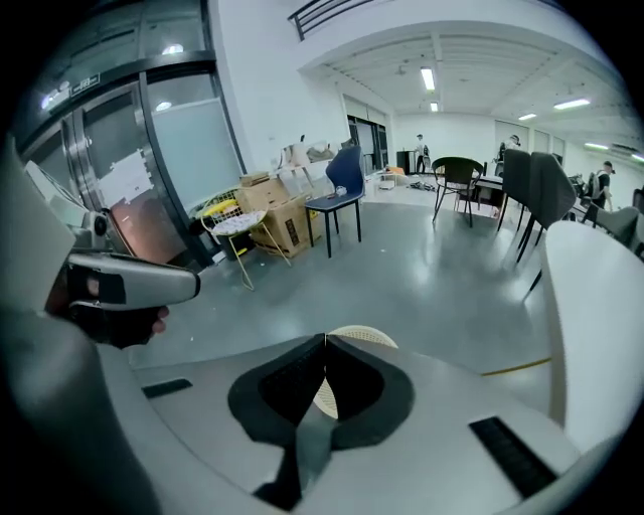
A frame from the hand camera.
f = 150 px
What distance separates pixel (343, 280) from the camera?
a. 106.7 cm
b. 178.2 cm
a.
Based on this photo, what's the distance between pixel (251, 335) and pixel (204, 239)?
a. 85.5 cm
b. 156.9 cm
b.
I'm trying to tell which is farther from the camera, pixel (251, 335) or pixel (437, 199).
a. pixel (437, 199)
b. pixel (251, 335)
a.
Estimate the distance that separates pixel (437, 199) and pixel (257, 233).
a. 225.3 cm
b. 463.6 cm
a.
By how much does the camera's distance to pixel (204, 239) exceed its distance to pixel (432, 305)?
a. 185.1 cm
b. 92.2 cm
c. 130.7 cm
d. 262.2 cm
b.
